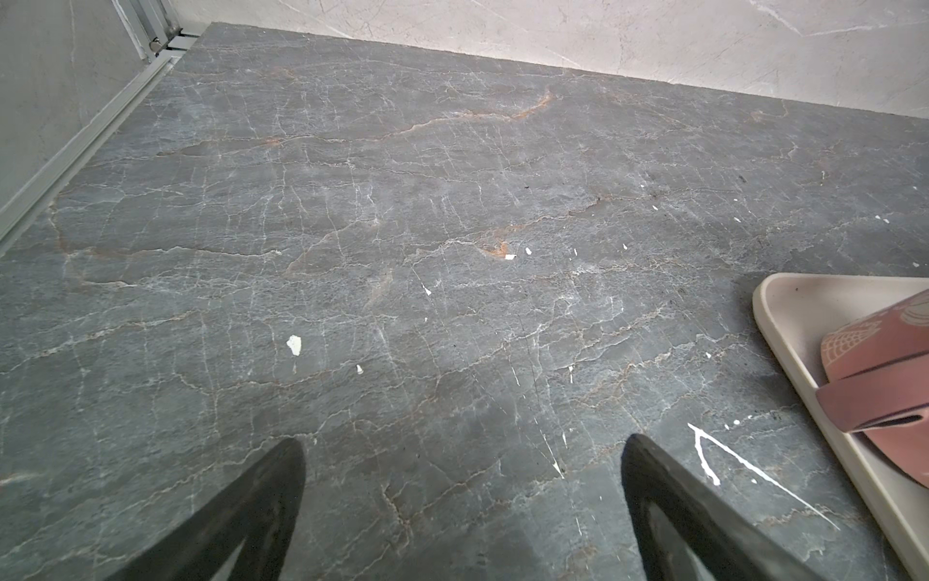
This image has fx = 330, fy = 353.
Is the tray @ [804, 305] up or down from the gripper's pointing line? down
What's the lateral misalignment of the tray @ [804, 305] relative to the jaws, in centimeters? right by 22.5 centimeters
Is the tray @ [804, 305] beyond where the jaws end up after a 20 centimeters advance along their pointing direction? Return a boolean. false
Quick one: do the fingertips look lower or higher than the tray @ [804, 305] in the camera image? lower
